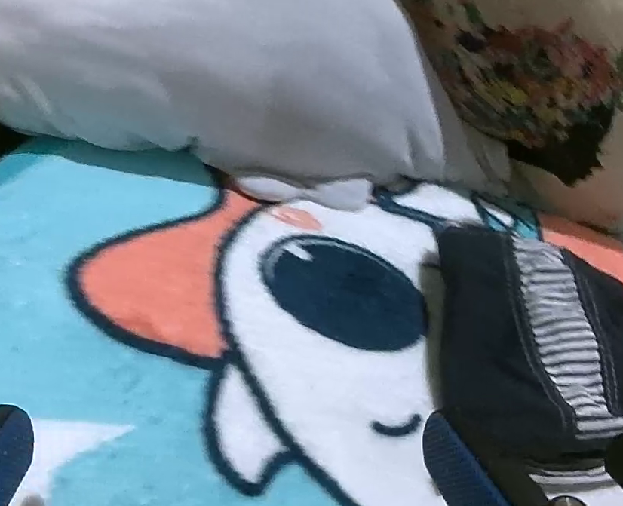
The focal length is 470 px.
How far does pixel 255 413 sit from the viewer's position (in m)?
0.194

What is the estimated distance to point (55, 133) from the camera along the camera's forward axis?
12.31 inches

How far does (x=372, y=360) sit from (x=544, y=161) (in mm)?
259

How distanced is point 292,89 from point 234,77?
0.124ft

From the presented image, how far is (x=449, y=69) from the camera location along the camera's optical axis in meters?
0.339

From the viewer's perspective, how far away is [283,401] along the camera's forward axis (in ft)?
0.664

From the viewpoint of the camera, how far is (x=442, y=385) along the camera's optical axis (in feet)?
0.703

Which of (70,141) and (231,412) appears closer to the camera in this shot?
(231,412)

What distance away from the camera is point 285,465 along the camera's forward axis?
180 mm

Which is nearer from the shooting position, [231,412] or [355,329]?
[231,412]

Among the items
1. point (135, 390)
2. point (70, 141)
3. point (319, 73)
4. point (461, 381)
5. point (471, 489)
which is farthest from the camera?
point (70, 141)

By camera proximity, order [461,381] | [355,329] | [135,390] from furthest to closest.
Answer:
[355,329] > [461,381] > [135,390]

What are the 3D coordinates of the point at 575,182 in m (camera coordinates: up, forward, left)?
(0.065, 0.376, -0.246)

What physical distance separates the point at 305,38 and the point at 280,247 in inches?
5.35

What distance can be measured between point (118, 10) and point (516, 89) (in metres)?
0.293

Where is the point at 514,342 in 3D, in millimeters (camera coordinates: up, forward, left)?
(-44, 222, -107)

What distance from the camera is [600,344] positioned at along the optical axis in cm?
20.8

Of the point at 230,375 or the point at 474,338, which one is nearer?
the point at 230,375

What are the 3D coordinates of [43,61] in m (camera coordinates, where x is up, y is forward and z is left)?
(0.140, 0.268, 0.183)

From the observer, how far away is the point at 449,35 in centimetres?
31.6

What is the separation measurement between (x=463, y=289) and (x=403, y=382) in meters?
0.063

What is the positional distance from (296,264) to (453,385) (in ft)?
0.394

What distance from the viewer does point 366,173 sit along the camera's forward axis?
0.348 m
